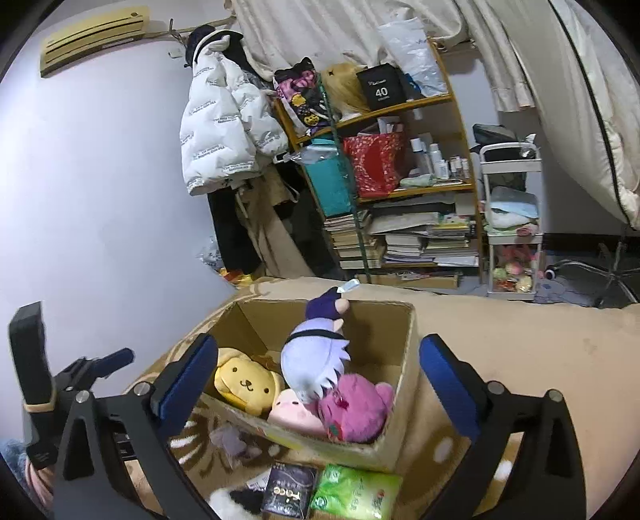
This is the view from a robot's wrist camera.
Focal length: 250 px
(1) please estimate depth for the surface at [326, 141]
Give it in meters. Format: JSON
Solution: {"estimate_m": 0.891}
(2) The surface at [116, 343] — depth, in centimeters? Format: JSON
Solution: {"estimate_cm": 89.5}
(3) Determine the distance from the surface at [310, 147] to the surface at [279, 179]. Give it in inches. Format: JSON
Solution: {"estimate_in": 9.8}
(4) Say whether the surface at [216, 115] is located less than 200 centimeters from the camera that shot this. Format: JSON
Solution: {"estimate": true}
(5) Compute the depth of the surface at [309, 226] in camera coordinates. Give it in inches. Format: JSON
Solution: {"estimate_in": 48.2}
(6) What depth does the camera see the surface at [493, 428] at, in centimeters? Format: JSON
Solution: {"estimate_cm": 4.5}
